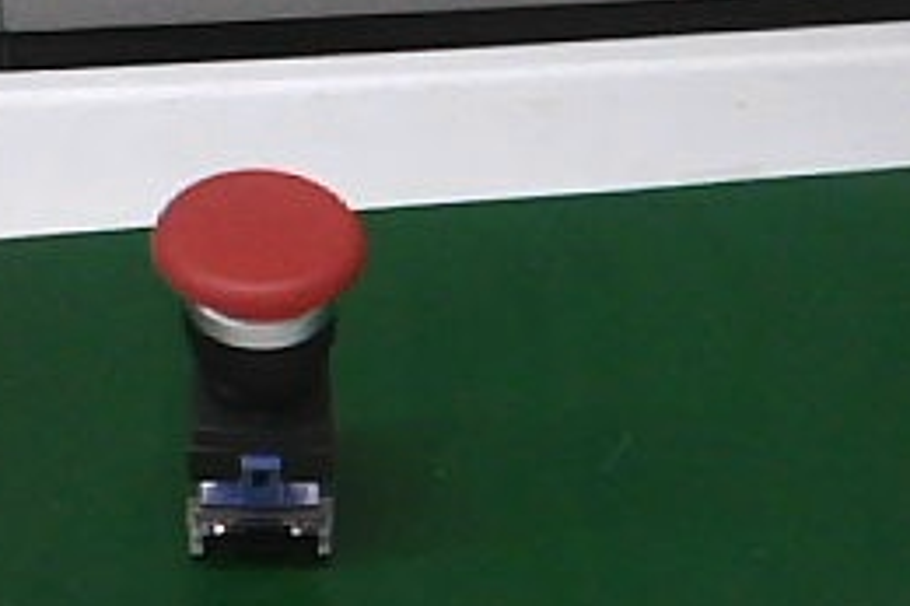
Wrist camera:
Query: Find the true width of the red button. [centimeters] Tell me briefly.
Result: The physical width of the red button comes out to 3.5 centimetres.
